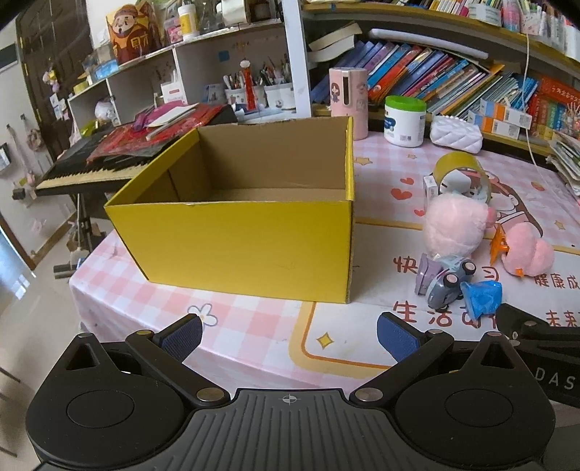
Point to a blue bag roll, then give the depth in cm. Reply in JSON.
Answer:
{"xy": [482, 297], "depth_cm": 20.4}

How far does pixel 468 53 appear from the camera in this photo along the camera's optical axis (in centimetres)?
41.4

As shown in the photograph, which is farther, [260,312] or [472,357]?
[260,312]

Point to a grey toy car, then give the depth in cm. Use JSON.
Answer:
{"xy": [448, 284], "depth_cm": 20.7}

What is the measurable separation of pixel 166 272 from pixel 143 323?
6.3cm

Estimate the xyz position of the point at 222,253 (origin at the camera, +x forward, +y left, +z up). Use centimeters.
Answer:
(23.2, 6.0, -0.2)

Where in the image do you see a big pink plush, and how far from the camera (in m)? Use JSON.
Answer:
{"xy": [455, 225], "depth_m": 0.229}

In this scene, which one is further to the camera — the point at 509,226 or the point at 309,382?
the point at 509,226

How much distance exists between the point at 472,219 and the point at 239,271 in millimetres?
234

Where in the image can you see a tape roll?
(462,174)

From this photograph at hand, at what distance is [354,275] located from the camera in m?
0.277

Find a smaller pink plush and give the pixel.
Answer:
[529,254]

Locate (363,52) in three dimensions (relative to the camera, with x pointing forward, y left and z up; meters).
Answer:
(0.526, -0.180, 0.496)

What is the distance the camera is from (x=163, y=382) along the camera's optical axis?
0.065 meters

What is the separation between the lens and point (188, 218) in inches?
8.17

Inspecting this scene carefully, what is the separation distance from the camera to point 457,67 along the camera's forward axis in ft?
1.490

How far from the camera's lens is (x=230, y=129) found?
14.01 inches

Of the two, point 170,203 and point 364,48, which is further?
point 364,48

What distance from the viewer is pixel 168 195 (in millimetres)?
318

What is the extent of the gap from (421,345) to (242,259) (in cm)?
17.1

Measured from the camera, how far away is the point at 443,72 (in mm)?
479

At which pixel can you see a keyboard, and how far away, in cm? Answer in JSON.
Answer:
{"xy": [91, 170], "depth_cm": 64.5}

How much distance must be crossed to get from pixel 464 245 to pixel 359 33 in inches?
22.78
